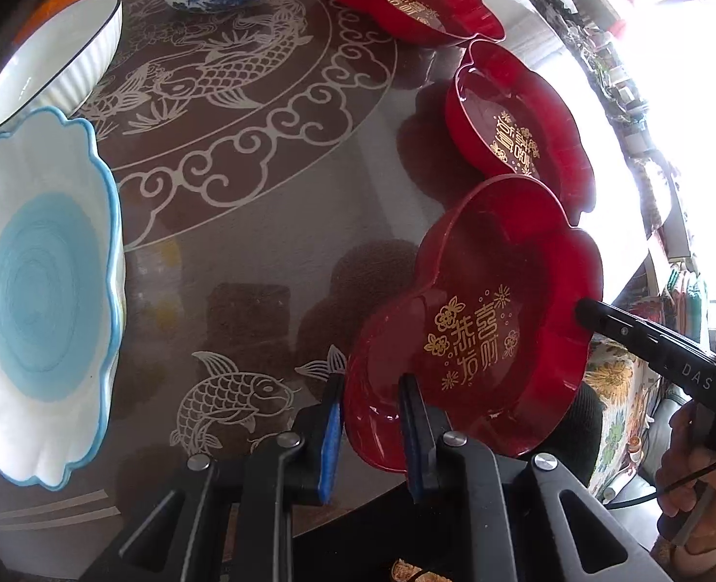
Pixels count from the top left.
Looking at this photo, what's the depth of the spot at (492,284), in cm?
About 15.6 centimeters.
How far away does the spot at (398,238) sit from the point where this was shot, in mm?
About 174 millimeters.
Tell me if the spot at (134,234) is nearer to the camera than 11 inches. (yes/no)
Yes.
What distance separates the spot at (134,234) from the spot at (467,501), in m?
About 0.175 meters.
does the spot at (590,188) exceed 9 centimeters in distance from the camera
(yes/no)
Yes.
